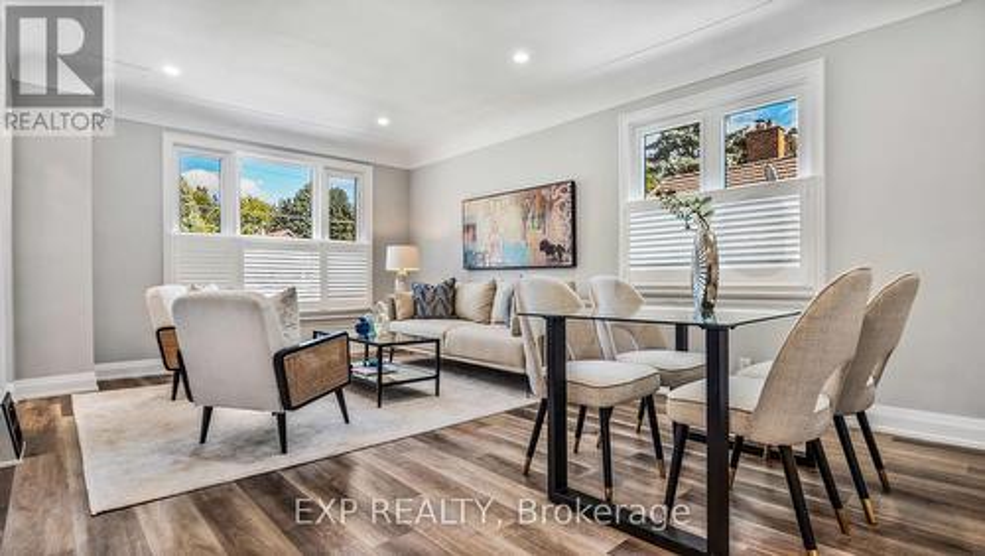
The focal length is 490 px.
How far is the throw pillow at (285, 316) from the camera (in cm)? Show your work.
Edge pixels: (282, 289), (297, 343)
Real size ≈ 32.4 cm
Size in pixels = √((297 - 282)² + (343 - 289)²) = 56 px
Depth = focal length × real size / size in pixels = 490 × 32.4 / 56 = 283.5 cm
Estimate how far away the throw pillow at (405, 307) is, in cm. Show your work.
Edge pixels: (403, 291), (403, 319)
Real size ≈ 33.1 cm
Size in pixels = 319 - 291 = 28 px
Depth = focal length × real size / size in pixels = 490 × 33.1 / 28 = 579.2 cm
